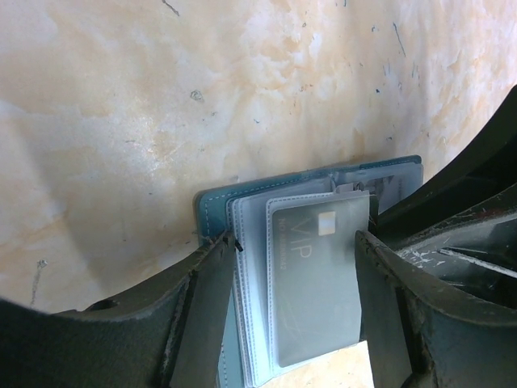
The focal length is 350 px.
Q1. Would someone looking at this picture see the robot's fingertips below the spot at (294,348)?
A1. no

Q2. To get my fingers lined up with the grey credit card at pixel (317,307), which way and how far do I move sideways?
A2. right by 1.2 centimeters

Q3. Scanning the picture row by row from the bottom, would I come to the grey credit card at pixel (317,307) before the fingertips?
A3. yes

